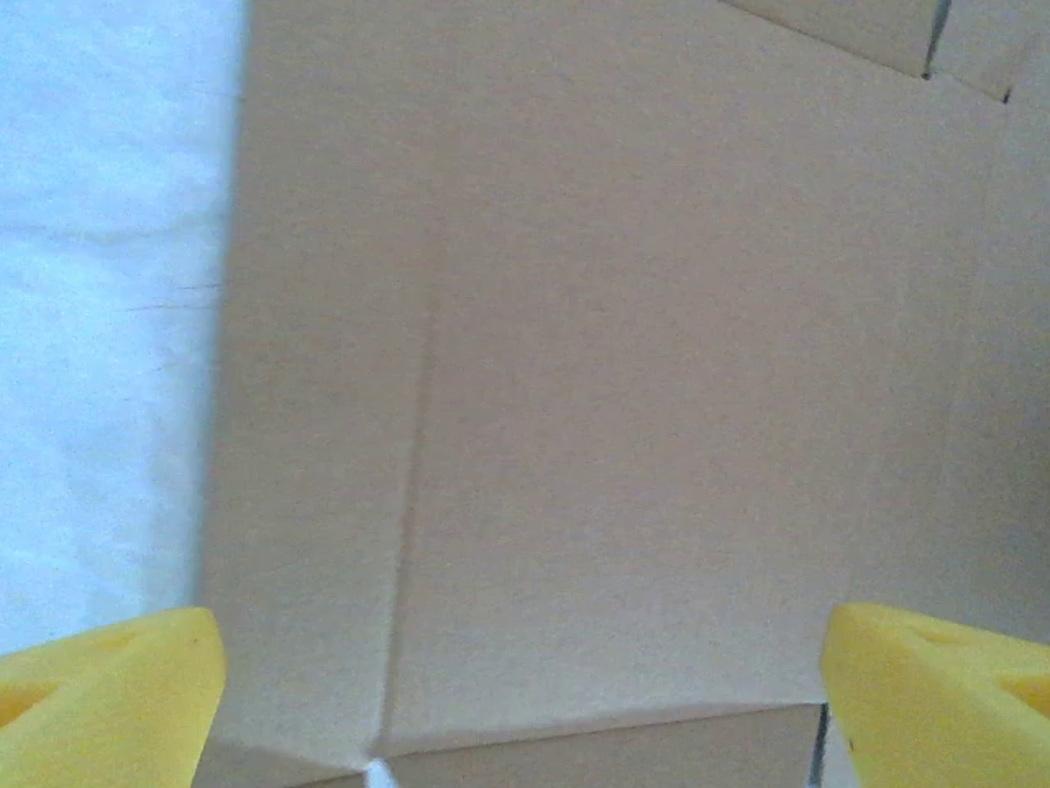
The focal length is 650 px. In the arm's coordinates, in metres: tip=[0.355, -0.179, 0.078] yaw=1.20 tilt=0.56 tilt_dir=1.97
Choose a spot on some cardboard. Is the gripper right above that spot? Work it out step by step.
Cardboard: at (617, 376)
Spot straight below the gripper: (414, 534)
Offset right in the picture ≈ 0.051 m
Offset up in the picture ≈ 0.034 m
Picture right, in the arm's axes = (cos(yaw), sin(yaw)) = (cos(1.20), sin(1.20)) = (0.362, 0.932)
Picture up, in the arm's axes = (-sin(yaw), cos(yaw)) = (-0.932, 0.362)
Move = offset right × picture right + offset up × picture up = 0.051 × (0.362, 0.932) + 0.034 × (-0.932, 0.362) = (-0.013, 0.060) m
New position = tip + move = (0.355, -0.179) + (-0.013, 0.060) = (0.342, -0.119) m
Distance to move = √((-0.013)² + 0.060²) = 0.061 m
Lined up (within 0.02 m)? 0.061 ≥ 0.02, so no
